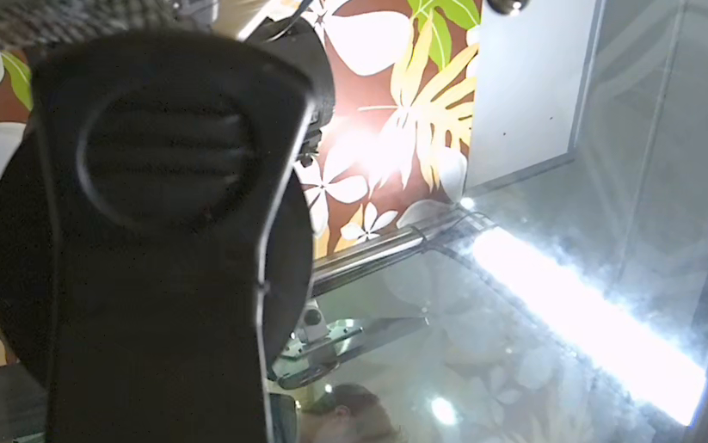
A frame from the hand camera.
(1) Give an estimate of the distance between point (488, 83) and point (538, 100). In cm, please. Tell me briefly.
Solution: Measured point to point, point (488, 83) and point (538, 100) are 11.6 cm apart.
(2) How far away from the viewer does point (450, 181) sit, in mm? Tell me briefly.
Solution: From the viewpoint of this photo, point (450, 181) is 1009 mm away.
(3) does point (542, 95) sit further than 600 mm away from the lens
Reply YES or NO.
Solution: YES.
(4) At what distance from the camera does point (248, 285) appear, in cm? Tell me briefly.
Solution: Along the camera's viewing axis, point (248, 285) is 8.3 cm out.
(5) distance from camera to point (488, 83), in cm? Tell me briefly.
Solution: From the lens, point (488, 83) is about 98.4 cm away.
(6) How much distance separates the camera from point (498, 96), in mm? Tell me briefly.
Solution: From the lens, point (498, 96) is about 1005 mm away.
